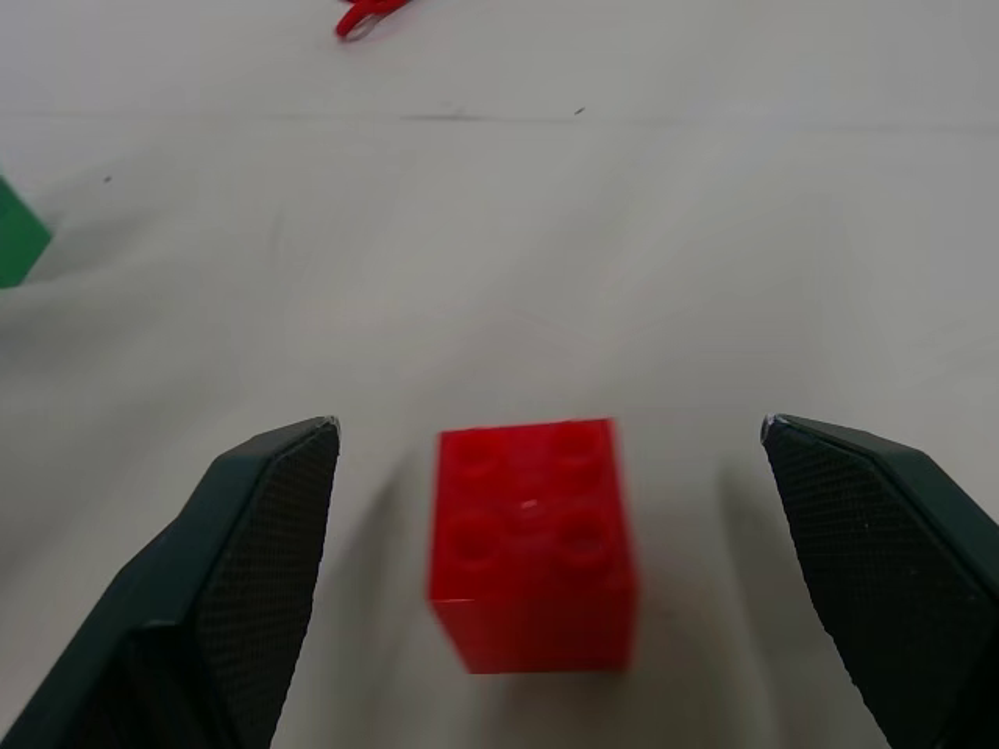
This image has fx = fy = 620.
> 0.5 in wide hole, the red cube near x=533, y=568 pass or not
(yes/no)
No.
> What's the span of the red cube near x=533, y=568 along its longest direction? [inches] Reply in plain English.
About 1.7 in, I think.
